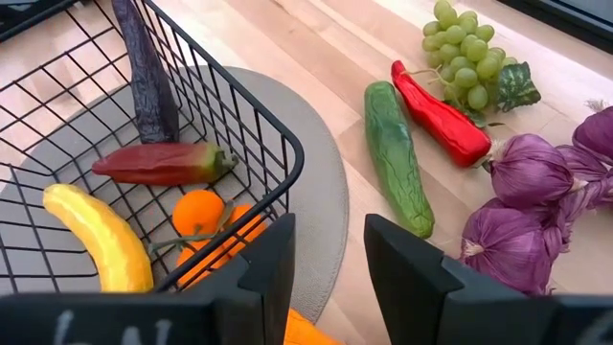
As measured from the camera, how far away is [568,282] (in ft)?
0.771

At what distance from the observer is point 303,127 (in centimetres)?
33.1

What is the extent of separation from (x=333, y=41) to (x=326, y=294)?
296 millimetres

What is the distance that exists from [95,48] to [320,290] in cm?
45.5

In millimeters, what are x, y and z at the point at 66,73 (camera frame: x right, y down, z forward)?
(-330, -135, 423)

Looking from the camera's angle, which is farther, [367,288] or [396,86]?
[396,86]

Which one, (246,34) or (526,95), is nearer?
(526,95)

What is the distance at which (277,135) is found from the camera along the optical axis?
0.330 metres

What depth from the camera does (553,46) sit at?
34.1 centimetres

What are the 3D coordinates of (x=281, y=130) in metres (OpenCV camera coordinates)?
(-0.015, -0.024, 0.182)

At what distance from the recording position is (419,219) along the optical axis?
0.247 meters

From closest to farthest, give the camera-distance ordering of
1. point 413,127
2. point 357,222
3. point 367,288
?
point 367,288 < point 357,222 < point 413,127

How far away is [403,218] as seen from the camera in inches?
10.02

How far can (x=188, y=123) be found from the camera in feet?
1.169

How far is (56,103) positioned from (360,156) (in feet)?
1.296

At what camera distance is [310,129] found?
0.329m

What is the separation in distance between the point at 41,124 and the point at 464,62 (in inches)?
19.37
